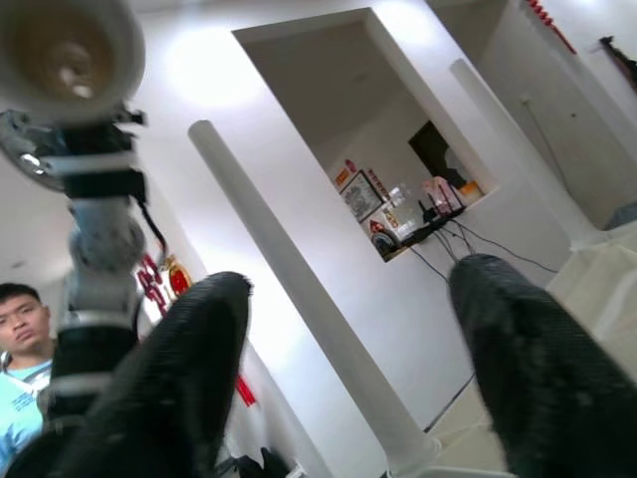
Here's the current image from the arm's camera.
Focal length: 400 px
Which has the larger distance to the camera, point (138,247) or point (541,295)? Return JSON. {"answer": "point (138,247)"}
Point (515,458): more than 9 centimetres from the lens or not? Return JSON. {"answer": false}
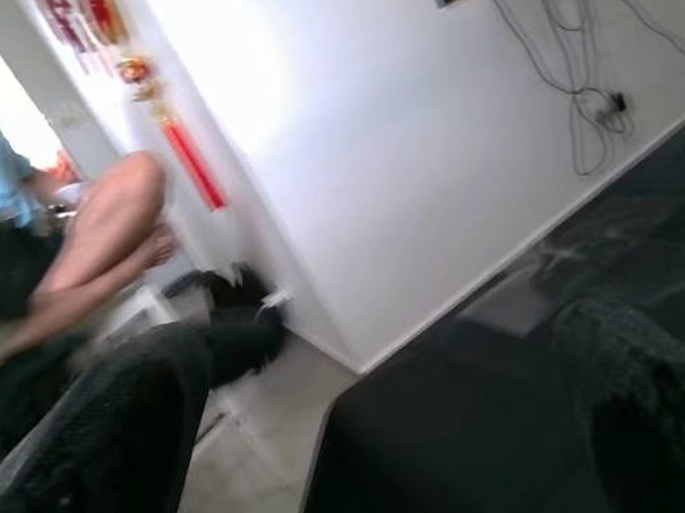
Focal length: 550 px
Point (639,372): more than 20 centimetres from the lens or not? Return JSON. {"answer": false}
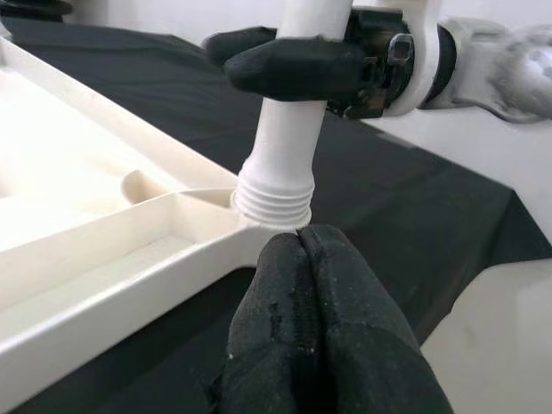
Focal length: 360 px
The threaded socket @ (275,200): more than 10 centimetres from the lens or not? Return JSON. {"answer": true}
